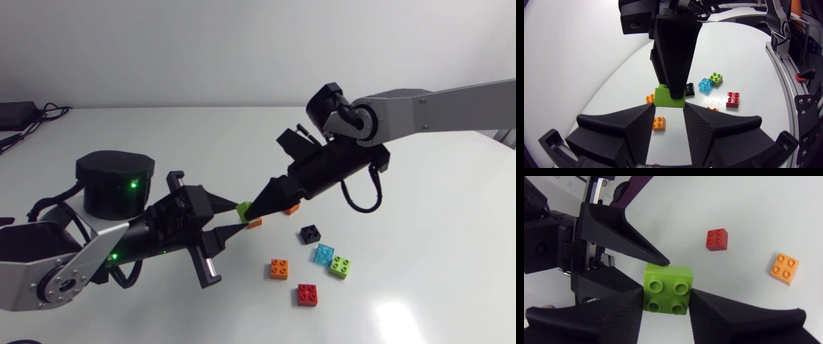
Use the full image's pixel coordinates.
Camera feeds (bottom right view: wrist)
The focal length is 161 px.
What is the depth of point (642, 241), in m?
0.140
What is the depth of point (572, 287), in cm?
14.5
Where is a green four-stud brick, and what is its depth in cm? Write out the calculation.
Location: (668, 289)
Edges: (643, 286), (689, 291)
Size in pixels = √((689 − 643)² + (291 − 286)²) = 46 px
Real size ≈ 3.0 cm
Distance = focal length × real size ÷ size in pixels = 161 × 3.0 ÷ 46 = 10.5 cm
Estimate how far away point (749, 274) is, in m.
0.209
